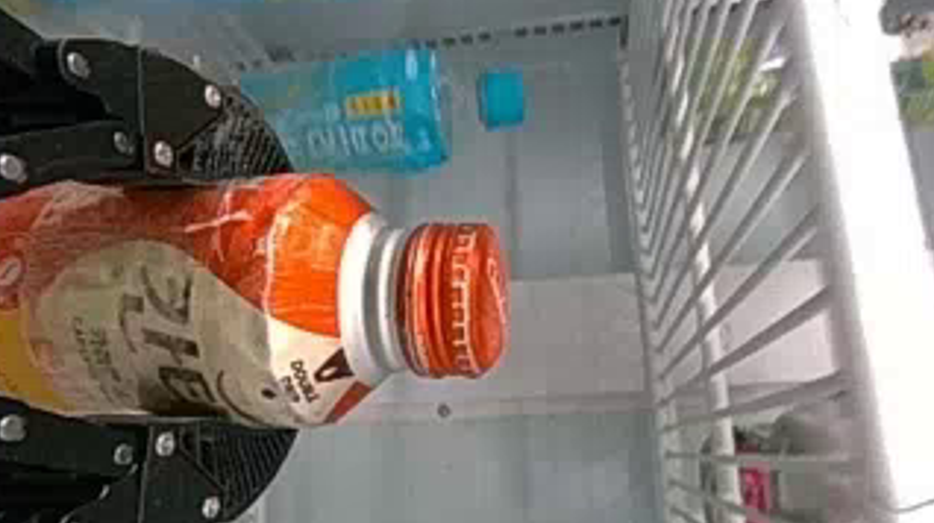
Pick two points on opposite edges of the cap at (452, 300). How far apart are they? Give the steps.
Physical size ≈ 3.2 cm
Opposite edges: (452, 224), (452, 374)
Size in pixels = 374 - 224 = 150 px
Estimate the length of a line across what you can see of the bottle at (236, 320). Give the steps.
Physical size ≈ 5.2 cm
Opposite edges: (236, 183), (236, 418)
Size in pixels = 418 - 183 = 235 px
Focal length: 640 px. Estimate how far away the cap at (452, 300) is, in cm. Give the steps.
Distance = focal length × physical size / size in pixels = 640 × 3.2 / 150 = 13.7 cm
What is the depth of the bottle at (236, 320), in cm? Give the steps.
Distance = focal length × physical size / size in pixels = 640 × 5.2 / 235 = 14.2 cm
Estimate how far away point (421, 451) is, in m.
0.458
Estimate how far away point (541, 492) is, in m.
0.441
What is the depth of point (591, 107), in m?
0.504
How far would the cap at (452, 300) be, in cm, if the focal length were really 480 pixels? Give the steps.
Distance = focal length × physical size / size in pixels = 480 × 3.2 / 150 = 10.2 cm
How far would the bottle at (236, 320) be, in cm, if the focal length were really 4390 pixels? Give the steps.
Distance = focal length × physical size / size in pixels = 4390 × 5.2 / 235 = 97.1 cm
